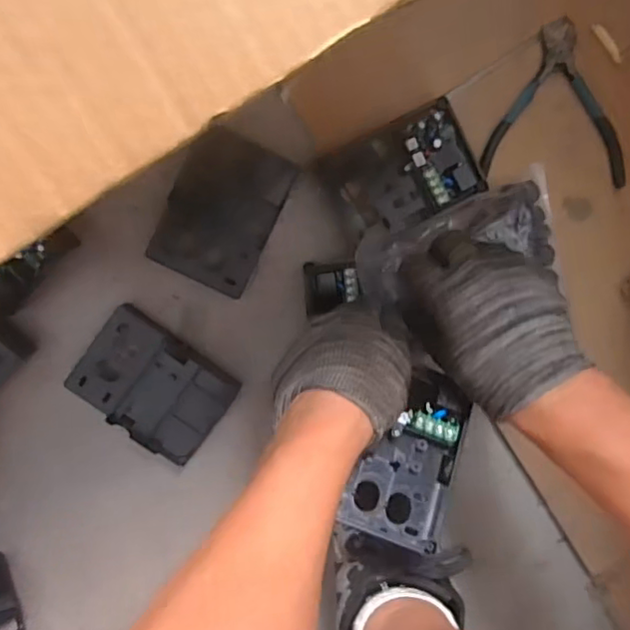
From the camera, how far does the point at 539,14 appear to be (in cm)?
51.4

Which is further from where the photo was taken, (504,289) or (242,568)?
(504,289)

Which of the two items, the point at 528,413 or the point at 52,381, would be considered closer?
the point at 528,413

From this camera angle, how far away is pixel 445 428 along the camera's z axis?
418 millimetres

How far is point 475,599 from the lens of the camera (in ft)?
1.87

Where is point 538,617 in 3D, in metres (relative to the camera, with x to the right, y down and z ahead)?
(0.222, 0.300, 0.577)

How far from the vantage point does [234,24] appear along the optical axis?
0.557ft

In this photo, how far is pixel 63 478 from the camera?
53.8 cm

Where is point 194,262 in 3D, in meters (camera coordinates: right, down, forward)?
(-0.100, -0.043, 0.492)

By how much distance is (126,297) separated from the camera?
0.51 meters

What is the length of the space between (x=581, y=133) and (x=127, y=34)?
0.45 m

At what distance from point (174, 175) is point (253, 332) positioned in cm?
14.5

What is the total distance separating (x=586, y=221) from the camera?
52.9cm

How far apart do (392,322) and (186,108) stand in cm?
28.4

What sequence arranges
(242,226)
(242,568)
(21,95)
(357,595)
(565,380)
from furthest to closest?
(242,226) → (357,595) → (565,380) → (242,568) → (21,95)

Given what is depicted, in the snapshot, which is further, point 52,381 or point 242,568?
point 52,381

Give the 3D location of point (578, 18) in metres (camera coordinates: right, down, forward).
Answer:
(0.227, -0.254, 0.513)

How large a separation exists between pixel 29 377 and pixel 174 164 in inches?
8.70

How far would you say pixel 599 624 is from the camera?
57.6 cm

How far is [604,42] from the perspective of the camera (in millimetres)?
507

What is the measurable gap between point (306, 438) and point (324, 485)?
28 millimetres

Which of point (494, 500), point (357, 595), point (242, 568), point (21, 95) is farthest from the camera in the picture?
point (494, 500)

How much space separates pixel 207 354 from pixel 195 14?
1.204 feet
